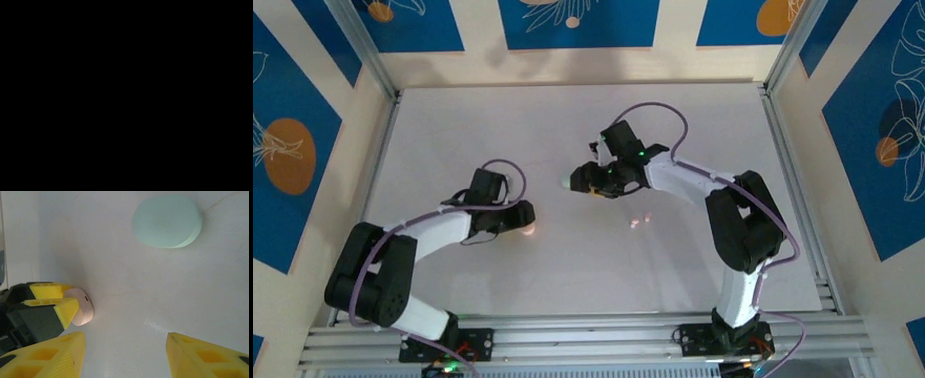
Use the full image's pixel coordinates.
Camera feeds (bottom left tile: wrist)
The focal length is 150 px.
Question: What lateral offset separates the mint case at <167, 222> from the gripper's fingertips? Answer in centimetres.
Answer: right: 3.3 cm

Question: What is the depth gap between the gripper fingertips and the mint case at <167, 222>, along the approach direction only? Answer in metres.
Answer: 0.063 m

